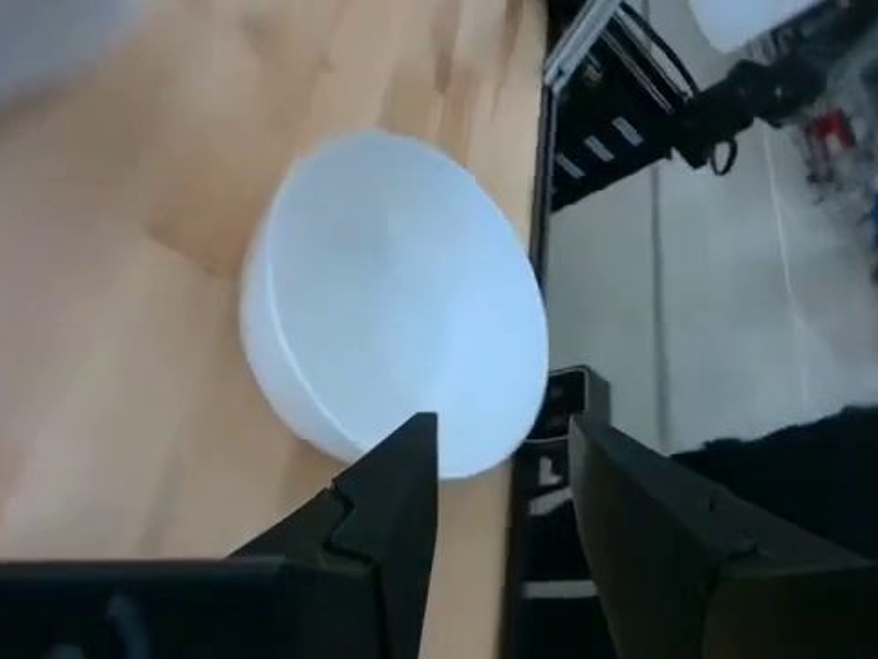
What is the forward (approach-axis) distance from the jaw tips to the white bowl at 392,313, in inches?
approximately 8.2 in
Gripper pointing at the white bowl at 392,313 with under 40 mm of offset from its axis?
no
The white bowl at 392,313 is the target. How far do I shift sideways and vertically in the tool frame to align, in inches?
1.7 in to the left, 1.7 in down
